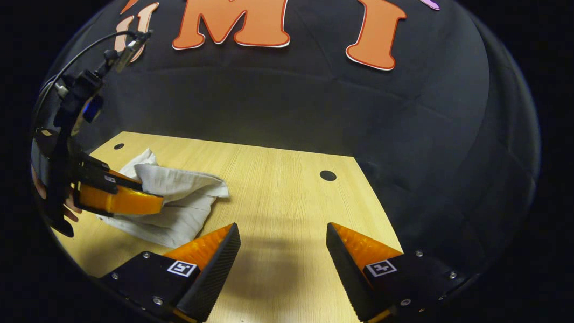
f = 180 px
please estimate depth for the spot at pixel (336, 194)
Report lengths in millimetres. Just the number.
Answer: 322
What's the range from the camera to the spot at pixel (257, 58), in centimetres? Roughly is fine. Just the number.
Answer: 27
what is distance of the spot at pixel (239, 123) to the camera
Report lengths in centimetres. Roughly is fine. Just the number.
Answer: 40
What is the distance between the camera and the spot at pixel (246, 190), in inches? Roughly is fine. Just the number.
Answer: 12
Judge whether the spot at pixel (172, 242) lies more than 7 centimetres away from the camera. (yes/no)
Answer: Yes
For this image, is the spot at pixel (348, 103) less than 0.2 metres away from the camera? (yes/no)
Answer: No
